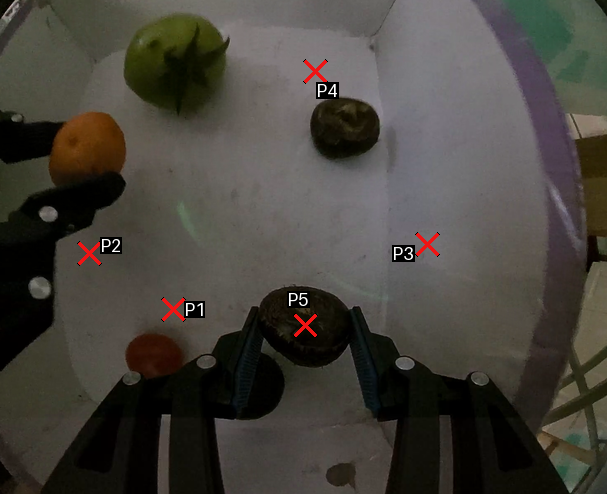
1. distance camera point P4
6.0 inches
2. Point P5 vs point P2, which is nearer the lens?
point P5
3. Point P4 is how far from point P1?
7.4 inches
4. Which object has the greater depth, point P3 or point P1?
point P1
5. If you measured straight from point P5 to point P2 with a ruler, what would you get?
6.2 inches
